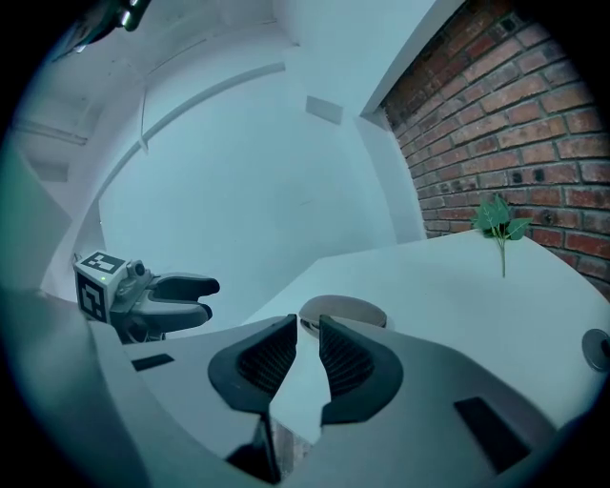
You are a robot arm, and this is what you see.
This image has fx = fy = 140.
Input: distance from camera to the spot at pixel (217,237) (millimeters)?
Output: 784 mm
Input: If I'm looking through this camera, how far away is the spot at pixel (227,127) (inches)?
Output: 27 in
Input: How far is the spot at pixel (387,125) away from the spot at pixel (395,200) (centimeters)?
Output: 43 cm
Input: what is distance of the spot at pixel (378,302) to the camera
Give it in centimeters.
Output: 28 cm
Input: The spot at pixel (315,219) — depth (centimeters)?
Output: 80 cm
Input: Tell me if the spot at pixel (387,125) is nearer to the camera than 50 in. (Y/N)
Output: Y
